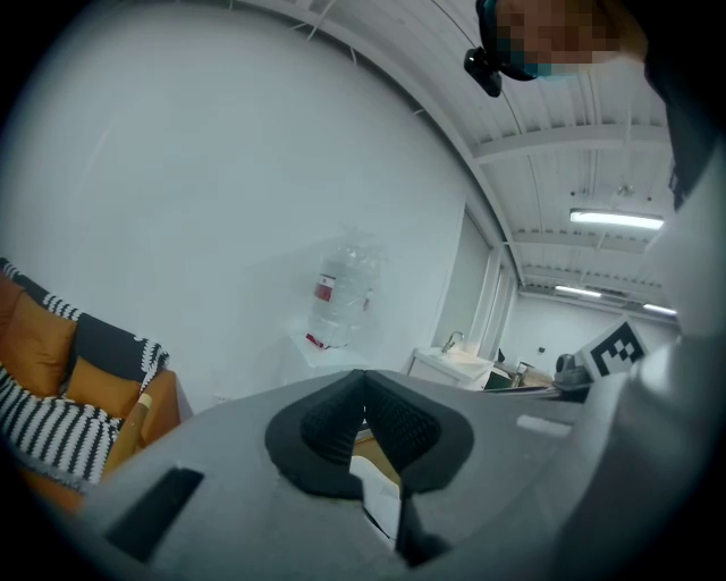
Looking through the camera, pixel (x=314, y=216) is about 78 cm away.
Of pixel (x=268, y=386) and pixel (x=230, y=249), the one nearer the lens is pixel (x=230, y=249).
Pixel (x=293, y=208) sits deeper in the scene than pixel (x=227, y=296), by 10 cm.
Pixel (x=453, y=154) has a depth from the camera of 146 cm.
Seen from the camera, pixel (x=292, y=179) lies at a depth of 69 cm.
